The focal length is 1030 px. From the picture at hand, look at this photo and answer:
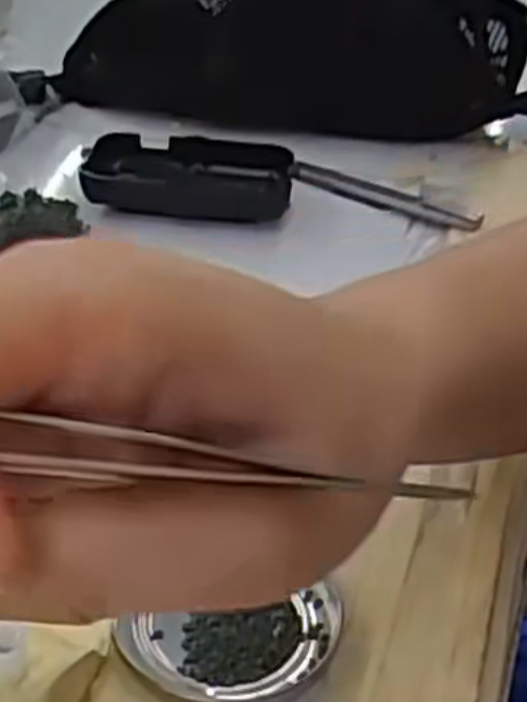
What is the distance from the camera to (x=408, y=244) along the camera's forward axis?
0.569 meters

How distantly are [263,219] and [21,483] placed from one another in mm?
430

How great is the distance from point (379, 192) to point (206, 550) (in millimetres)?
456

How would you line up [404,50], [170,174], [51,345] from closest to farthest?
[51,345]
[170,174]
[404,50]

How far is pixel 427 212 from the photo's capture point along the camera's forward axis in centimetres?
57.4

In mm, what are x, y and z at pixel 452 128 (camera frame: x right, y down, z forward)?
(112, -132, 662)

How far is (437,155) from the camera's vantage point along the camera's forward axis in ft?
2.069

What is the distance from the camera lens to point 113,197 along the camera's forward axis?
555 mm

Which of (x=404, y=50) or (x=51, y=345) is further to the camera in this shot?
(x=404, y=50)

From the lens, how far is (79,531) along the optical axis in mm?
151

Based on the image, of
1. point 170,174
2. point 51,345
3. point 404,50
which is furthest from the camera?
point 404,50

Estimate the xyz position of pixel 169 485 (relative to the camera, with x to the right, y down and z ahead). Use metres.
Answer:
(-0.014, 0.020, 0.153)

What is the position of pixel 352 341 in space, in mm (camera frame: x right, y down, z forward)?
(16, -1, 195)

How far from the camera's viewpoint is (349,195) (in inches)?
23.24

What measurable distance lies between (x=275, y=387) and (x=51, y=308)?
1.67 inches

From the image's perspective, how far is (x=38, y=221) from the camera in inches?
20.82

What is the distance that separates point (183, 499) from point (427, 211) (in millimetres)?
443

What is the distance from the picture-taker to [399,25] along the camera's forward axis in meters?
0.645

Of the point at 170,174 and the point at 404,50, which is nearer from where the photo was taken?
the point at 170,174

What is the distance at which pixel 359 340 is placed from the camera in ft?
0.648

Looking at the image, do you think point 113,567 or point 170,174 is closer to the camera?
point 113,567

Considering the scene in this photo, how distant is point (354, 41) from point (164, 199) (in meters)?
0.165

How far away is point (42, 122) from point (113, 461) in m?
0.529
